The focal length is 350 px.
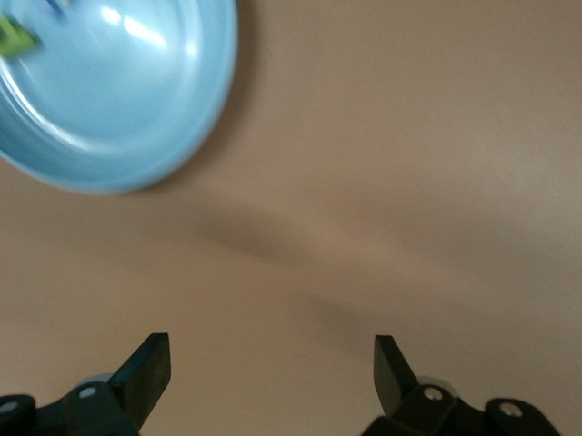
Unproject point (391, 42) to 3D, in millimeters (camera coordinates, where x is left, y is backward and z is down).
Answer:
(-60, -215, -110)

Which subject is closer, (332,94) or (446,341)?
(332,94)

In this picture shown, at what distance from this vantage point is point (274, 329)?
274 mm

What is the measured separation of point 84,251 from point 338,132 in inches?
8.39

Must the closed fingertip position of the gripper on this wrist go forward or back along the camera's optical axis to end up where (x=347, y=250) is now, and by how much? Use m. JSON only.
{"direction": "forward", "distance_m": 0.087}

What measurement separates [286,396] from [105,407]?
0.22 m

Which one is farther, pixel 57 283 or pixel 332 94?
pixel 57 283

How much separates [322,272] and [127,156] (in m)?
0.16

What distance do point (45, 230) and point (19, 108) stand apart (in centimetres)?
9.0

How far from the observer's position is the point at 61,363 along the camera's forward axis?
0.993ft

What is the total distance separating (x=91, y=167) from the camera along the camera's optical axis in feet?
0.79

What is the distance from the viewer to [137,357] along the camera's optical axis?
0.416 ft

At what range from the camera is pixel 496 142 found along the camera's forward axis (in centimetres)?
22.3

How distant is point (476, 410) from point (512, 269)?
171mm

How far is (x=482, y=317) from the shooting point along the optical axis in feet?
0.84

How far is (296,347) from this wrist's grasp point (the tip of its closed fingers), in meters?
0.12

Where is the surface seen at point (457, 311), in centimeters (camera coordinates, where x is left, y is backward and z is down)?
(-12.0, -25.6, 6.5)

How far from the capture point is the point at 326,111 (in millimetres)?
229

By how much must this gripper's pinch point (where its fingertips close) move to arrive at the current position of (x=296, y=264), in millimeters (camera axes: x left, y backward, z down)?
(-12, -94, -31)

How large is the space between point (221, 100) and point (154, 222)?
0.11 metres

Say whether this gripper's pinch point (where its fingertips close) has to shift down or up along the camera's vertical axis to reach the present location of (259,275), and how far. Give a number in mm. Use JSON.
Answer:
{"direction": "up", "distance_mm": 22}

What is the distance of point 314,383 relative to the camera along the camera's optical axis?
28.3cm

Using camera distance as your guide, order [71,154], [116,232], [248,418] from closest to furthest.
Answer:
[71,154] < [116,232] < [248,418]

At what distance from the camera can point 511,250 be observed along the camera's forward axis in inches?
9.47

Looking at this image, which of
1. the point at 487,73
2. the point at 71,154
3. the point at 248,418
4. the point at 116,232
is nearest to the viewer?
the point at 487,73

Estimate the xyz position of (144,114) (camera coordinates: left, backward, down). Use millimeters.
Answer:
(100, -235, -72)

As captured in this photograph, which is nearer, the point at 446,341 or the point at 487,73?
the point at 487,73
